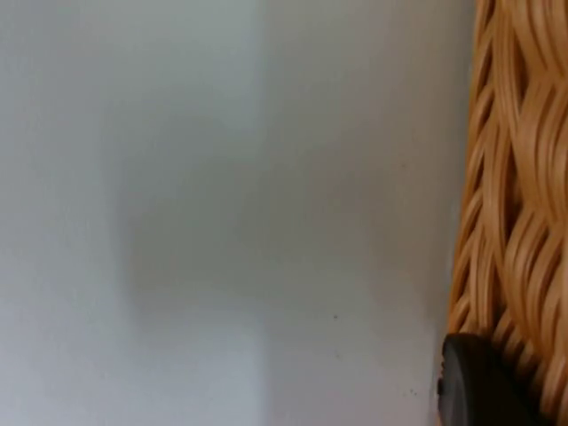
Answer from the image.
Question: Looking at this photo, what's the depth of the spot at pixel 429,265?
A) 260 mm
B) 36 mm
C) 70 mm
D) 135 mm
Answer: D)

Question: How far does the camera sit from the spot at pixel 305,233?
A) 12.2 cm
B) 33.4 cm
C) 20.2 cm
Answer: A)

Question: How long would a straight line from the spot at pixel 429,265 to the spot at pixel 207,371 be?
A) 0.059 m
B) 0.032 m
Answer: A)

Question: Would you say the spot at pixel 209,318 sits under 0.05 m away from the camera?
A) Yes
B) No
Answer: B)

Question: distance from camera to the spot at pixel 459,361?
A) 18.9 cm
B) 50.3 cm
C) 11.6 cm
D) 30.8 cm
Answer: C)

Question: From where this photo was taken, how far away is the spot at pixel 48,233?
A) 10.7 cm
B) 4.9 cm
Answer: A)

